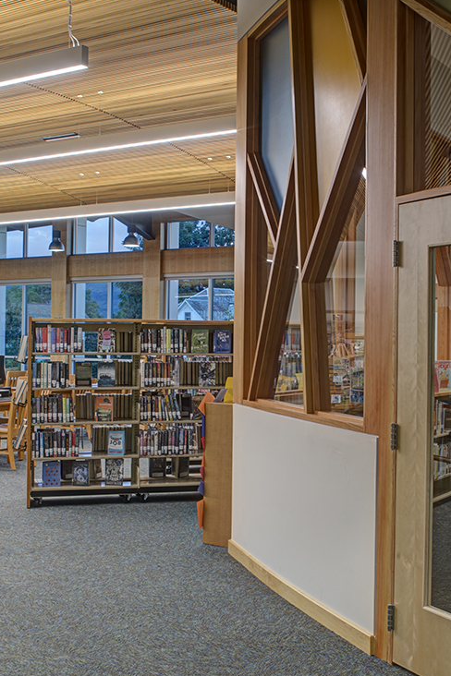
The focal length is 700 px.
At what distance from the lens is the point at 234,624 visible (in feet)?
14.2

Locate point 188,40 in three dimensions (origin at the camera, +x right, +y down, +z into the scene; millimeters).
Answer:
(-398, -3238, 7511)

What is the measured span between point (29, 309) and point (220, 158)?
9.12 meters

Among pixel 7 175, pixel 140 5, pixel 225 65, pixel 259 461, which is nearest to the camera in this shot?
pixel 259 461

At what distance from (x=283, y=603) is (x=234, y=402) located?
166 cm

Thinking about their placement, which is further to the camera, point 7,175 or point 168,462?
point 7,175

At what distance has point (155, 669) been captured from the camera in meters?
3.75

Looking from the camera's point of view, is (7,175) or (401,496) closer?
(401,496)

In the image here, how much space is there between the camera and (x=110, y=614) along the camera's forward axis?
447 centimetres

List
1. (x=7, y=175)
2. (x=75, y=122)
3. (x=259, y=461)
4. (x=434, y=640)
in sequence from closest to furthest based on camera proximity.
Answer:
(x=434, y=640) → (x=259, y=461) → (x=75, y=122) → (x=7, y=175)

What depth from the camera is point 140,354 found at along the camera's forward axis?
7.63 m

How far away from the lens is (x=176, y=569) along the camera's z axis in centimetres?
530

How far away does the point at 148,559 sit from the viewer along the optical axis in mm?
5541

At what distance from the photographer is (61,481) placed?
7.48 metres

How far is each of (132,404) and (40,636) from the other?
372cm

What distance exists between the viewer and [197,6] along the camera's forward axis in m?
6.84

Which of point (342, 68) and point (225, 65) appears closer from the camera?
point (342, 68)

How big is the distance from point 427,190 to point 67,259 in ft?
48.4

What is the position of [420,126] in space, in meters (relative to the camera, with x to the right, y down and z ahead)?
(1.08, -1.17, 3.81)

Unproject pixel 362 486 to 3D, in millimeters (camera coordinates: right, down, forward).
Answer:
(790, 851, 4063)

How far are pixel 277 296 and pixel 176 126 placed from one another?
396 centimetres

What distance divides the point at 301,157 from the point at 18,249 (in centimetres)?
1489

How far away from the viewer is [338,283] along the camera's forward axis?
4.52 m
